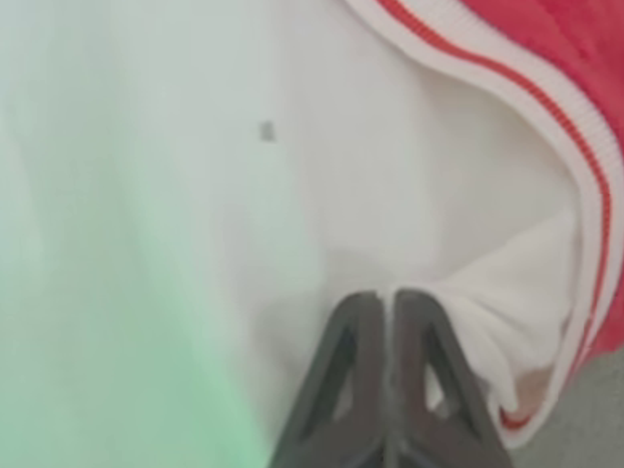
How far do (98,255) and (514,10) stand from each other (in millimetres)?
96

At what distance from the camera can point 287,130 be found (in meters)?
0.14

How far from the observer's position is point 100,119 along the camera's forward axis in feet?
0.42

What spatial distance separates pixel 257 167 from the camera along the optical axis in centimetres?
13.5

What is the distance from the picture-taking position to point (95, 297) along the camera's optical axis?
0.13 m

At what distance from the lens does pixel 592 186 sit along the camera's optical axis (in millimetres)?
152

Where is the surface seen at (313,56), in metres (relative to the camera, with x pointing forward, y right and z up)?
(0.143, 0.000, 0.032)

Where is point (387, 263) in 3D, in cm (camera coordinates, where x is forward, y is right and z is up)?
(14.1, 1.4, -0.5)

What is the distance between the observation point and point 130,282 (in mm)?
128

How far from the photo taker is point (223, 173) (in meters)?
0.13

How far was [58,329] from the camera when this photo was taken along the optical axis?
12.5cm

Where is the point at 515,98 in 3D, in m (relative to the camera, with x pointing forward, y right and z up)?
(0.152, 0.040, 0.027)

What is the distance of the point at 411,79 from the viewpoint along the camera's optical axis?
5.88 inches
